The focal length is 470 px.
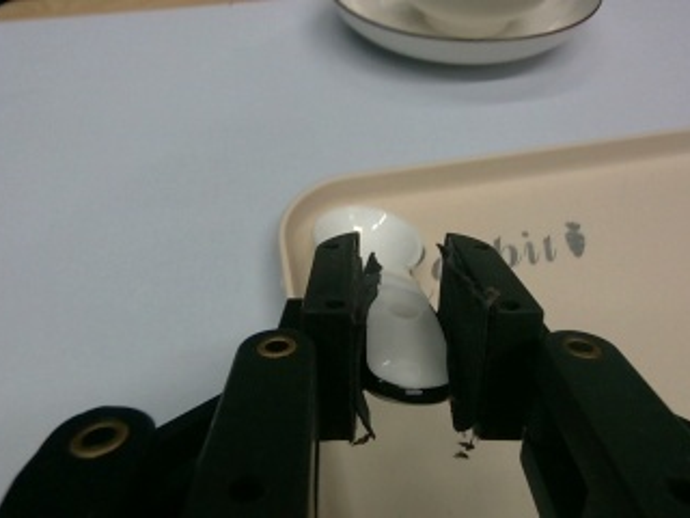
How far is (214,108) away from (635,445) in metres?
0.266

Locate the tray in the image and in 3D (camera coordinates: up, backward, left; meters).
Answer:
(658, 283), at (-0.010, -0.184, -0.126)

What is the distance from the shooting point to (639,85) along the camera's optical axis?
0.282 meters

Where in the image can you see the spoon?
(391, 314)

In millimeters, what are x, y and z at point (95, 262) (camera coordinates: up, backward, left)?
(-1, -200, 105)

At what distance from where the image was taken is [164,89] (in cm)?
28.5

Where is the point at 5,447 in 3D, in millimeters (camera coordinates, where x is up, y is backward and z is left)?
(-60, -152, 109)

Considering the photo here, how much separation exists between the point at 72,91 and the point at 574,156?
287 mm

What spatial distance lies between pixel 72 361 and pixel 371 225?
12.6 cm

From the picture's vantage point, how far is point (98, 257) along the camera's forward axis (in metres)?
0.202

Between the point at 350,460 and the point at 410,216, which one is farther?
the point at 410,216

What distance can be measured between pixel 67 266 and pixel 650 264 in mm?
243

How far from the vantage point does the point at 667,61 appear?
0.299m

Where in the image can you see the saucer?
(466, 35)

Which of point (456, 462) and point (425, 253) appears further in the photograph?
point (425, 253)

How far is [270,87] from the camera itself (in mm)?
284

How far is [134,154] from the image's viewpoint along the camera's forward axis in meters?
0.246

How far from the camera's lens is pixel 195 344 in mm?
174

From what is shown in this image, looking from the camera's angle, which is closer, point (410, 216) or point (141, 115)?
point (410, 216)

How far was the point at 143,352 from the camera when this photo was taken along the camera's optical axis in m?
0.172
